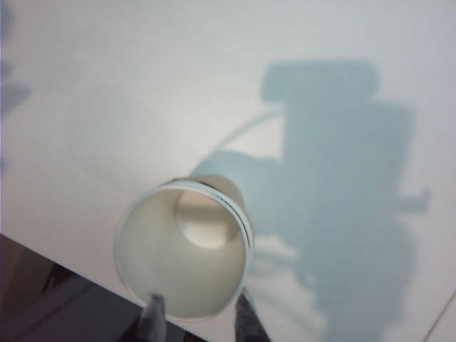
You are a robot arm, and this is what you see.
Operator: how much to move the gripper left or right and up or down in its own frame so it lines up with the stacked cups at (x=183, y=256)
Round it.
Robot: left by 1 inch / down by 4 inches
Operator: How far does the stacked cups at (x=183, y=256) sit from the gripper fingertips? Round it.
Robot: around 6 inches
